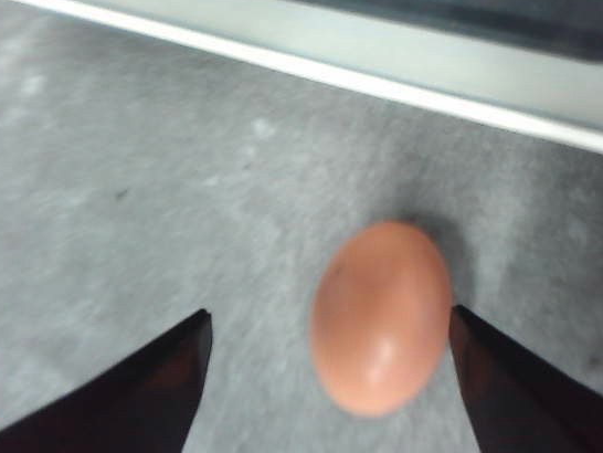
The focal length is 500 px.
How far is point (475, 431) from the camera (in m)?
0.107
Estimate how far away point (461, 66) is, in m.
0.135
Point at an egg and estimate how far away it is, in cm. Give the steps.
Pixel: (381, 305)
Opposite edges: (368, 414), (391, 221)
Apparent size = sqrt((391 - 368)**2 + (414 - 221)**2) = 194 px
Actual size ~ 5.8 cm
Distance = focal length * actual size / apparent size = 500 * 5.8 / 194 = 14.9 cm
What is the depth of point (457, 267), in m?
0.175
